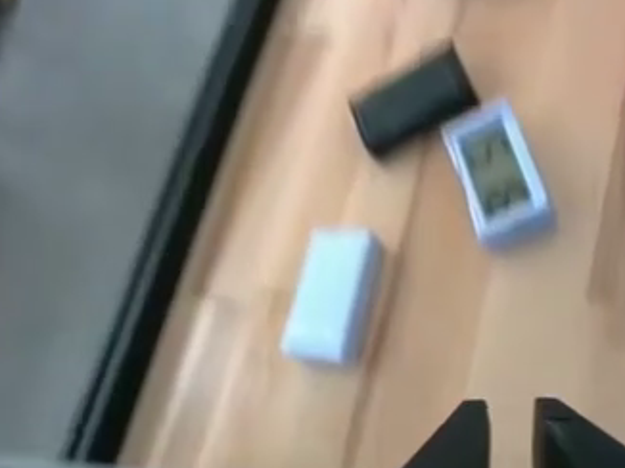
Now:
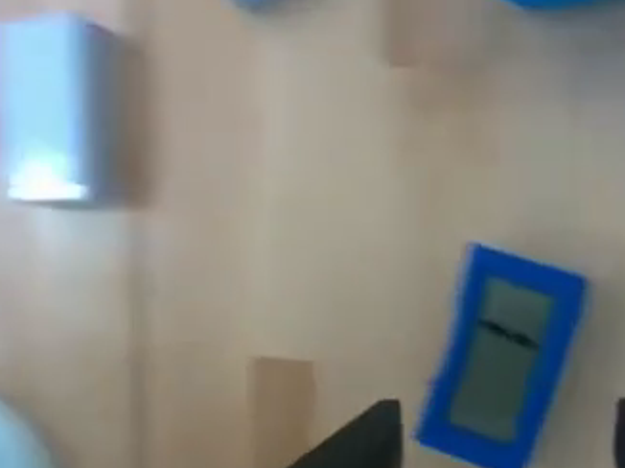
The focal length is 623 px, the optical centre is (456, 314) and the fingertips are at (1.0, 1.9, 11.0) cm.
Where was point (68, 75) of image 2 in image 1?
[353, 274]
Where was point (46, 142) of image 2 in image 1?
[321, 316]
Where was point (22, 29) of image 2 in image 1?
[334, 237]
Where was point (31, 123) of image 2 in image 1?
[315, 301]
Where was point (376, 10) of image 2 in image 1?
[588, 263]
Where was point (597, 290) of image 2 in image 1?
out of view
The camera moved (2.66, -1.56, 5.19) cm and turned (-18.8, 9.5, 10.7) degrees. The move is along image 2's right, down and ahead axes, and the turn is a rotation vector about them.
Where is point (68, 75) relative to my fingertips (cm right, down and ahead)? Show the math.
In image 1: (353, 274)
Lens distortion: small
With the camera's turn undone = (353, 274) rotated by (18.8, -9.5, -10.7) degrees = (203, 84)
Disparity in x = 203 - 68 = 135 px
Pixels from centre = 203 - 456 = -253 px
Depth = (focal length · move right - pixels from centre · move ahead) / disparity = (623 · 2.66 - (-253) · 5.19) / 135 = (1657.18 - (-1313.07)) / 135 = 2970.25 / 135 = 22.0 cm
Right of the camera ≈ -13.9 cm
Down from the camera ≈ -8.5 cm
From the fingertips = (right, down, depth) - fingertips = (-13.9, -8.5, 22.0) - (1.0, 1.9, 11.0) = (-14.9, -10.4, 11.0) cm
Is that point where the fingertips would close? no
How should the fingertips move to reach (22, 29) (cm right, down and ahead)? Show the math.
In image 1: (334, 237)
Lens distortion: small
With the camera's turn undone = (334, 237) rotated by (18.8, -9.5, -10.7) degrees = (168, 42)
Disparity in x = 168 - 22 = 146 px
Pixels from centre = 168 - 456 = -288 px
Depth = (focal length · move right - pixels from centre · move ahead) / disparity = (623 · 2.66 - (-288) · 5.19) / 146 = (1657.18 - (-1494.72)) / 146 = 3151.9 / 146 = 21.6 cm
Right of the camera ≈ -15.3 cm
Down from the camera ≈ -10.0 cm
From the fingertips = (right, down, depth) - fingertips = (-15.3, -10.0, 21.6) - (1.0, 1.9, 11.0) = (-16.3, -11.9, 10.6) cm
Is that point where the fingertips would close? no
